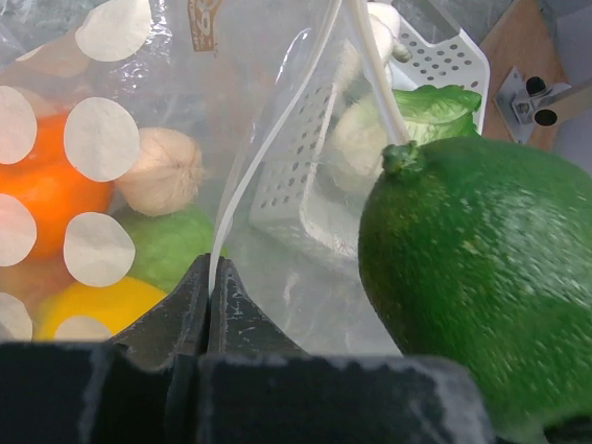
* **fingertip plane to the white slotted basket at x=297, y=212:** 12.7 centimeters
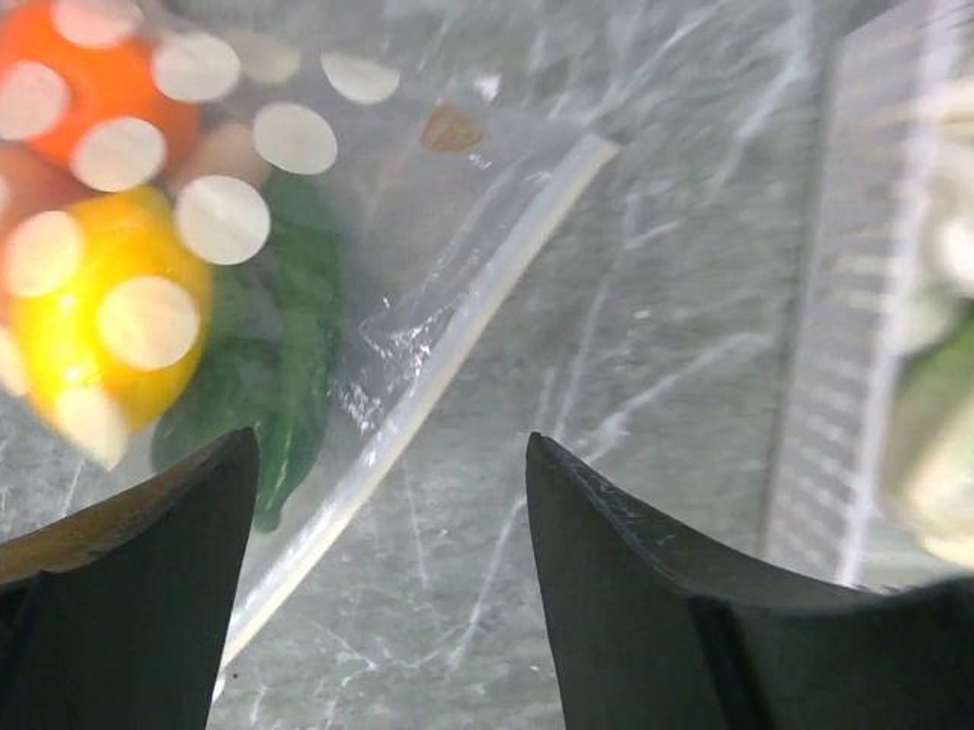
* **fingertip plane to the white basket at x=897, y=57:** 17.8 centimeters
